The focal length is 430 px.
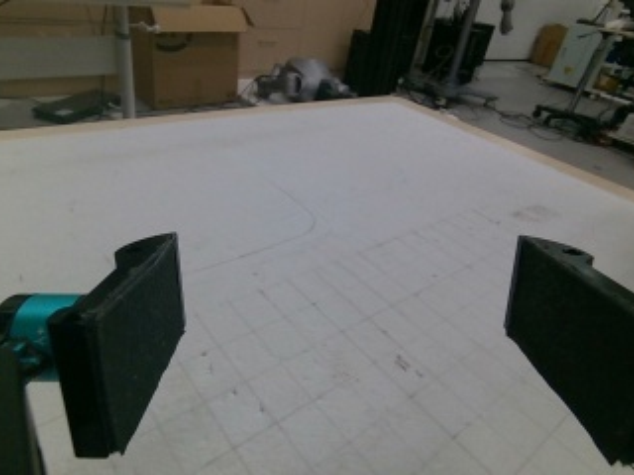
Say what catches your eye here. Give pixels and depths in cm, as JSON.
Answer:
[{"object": "mat", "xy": [300, 198], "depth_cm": 34.1}]

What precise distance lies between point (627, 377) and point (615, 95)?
4221mm

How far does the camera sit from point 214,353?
0.660 feet

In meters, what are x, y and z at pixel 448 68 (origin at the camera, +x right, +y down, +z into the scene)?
(1.031, -1.330, 3.400)

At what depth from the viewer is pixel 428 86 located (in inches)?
128.02

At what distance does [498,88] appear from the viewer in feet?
13.000

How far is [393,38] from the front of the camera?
53.27 inches

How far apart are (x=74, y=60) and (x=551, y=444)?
195.2 cm

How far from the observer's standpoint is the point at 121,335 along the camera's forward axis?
0.231 ft

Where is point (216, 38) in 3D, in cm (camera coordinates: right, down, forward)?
(-53.5, -106.2, 227.0)

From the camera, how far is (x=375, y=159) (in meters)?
0.435

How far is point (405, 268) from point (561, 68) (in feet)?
15.394

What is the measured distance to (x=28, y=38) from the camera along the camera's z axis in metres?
1.508

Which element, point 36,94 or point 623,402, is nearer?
point 623,402

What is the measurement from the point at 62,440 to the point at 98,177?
218mm

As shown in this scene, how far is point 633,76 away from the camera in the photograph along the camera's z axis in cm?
354.9

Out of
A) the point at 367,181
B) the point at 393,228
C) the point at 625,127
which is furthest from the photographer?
the point at 625,127

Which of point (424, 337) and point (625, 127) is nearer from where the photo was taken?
point (424, 337)
